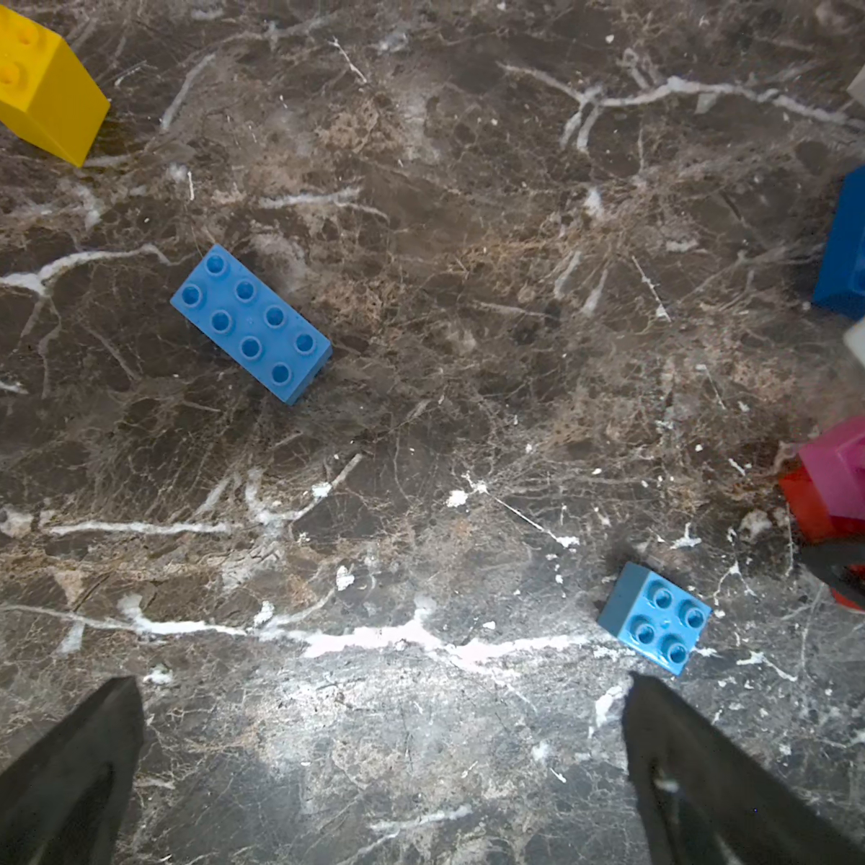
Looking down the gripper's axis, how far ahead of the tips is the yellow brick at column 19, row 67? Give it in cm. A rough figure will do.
16 centimetres

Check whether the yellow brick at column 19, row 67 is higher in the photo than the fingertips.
Yes

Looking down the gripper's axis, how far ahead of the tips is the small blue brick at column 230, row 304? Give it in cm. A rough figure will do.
14 centimetres

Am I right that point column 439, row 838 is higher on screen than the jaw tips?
No

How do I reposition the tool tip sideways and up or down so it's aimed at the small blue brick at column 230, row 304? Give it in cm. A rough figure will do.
Left by 6 centimetres, up by 4 centimetres

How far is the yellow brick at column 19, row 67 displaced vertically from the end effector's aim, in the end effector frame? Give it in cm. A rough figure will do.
Up by 12 centimetres

